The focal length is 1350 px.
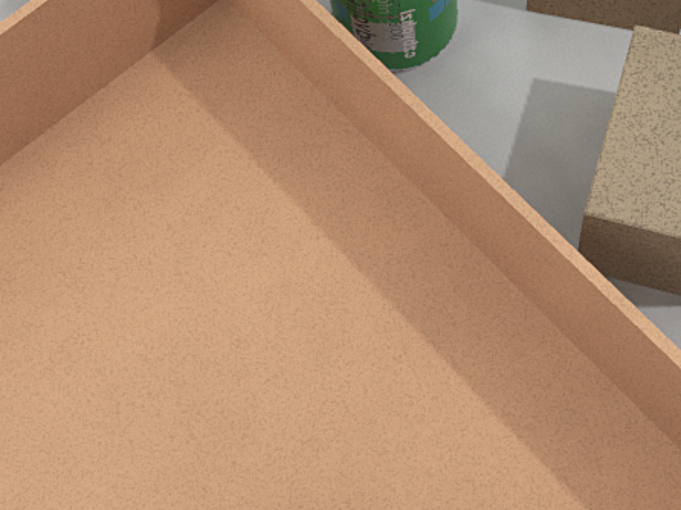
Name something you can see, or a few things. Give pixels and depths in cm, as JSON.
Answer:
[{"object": "box", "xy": [680, 164], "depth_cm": 48.0}]

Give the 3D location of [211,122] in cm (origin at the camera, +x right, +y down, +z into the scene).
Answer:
(-5.4, -5.5, 56.5)

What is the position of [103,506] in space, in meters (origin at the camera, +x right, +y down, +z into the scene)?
(-0.088, 0.093, 0.509)

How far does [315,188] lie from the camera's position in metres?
0.549

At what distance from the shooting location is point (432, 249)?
53.4 cm

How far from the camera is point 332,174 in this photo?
1.806 ft

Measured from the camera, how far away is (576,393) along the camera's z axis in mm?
507

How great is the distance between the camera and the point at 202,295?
0.537 metres

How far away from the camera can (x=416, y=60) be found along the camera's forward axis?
559mm

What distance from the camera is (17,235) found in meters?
0.555

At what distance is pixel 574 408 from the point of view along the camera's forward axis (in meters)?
0.505
